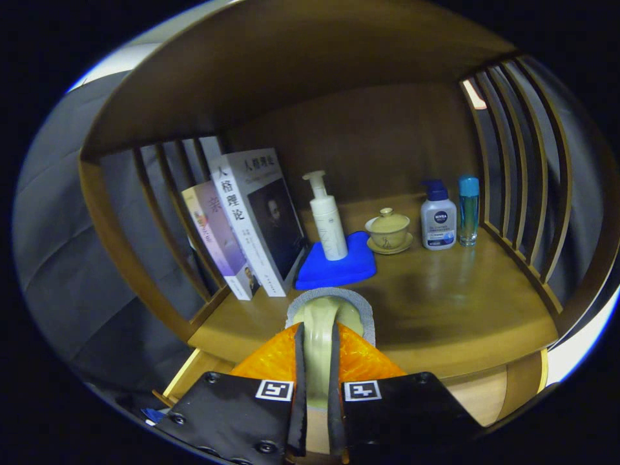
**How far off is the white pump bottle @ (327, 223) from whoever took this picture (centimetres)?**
36 centimetres

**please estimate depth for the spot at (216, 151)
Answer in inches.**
17 inches

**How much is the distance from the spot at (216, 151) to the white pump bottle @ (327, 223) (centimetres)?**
34 centimetres

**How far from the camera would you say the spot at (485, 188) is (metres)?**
0.30 metres

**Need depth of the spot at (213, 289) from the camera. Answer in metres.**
0.39 metres

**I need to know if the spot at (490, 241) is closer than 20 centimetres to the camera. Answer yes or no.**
no

